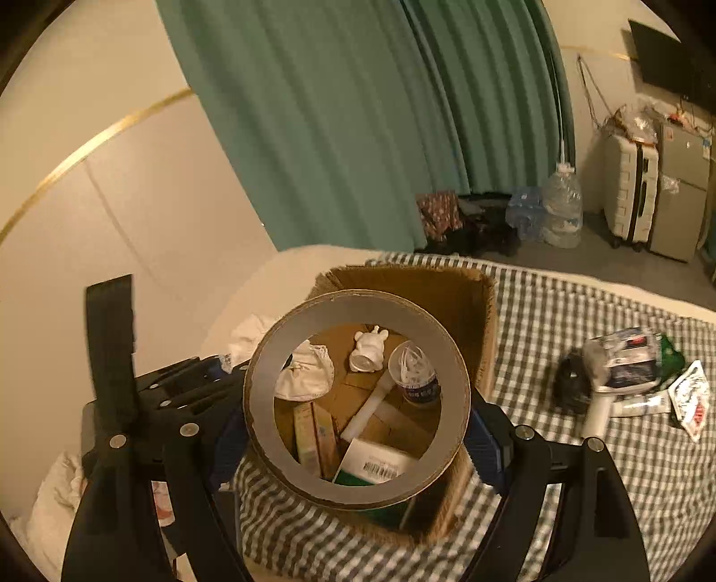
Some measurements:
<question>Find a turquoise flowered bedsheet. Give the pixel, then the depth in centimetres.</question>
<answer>I can't answer that: there isn't a turquoise flowered bedsheet in the photo.</answer>
<question>does the camera sit more than 70 centimeters from the white tube at (367, 409)
Yes or no?</question>
<answer>no</answer>
<question>Work out how far the spot at pixel (460, 149) is from the camera's viewpoint.</question>
<answer>163.5 centimeters</answer>
<question>Find a grey checked cover. Give the pixel, then the depth in centimetres.</question>
<answer>(582, 313), 31.4 centimeters</answer>
<question>I need to know which is nearer the camera, the white figurine or the spot at pixel (432, 131).</question>
<answer>the white figurine</answer>
<question>If I'm looking through this camera, how far away is the plastic bottle at (414, 371)?</question>
<answer>29.9 centimeters</answer>
<question>What depth does the camera see the spot at pixel (321, 421) at?</question>
<answer>31.5 centimeters</answer>
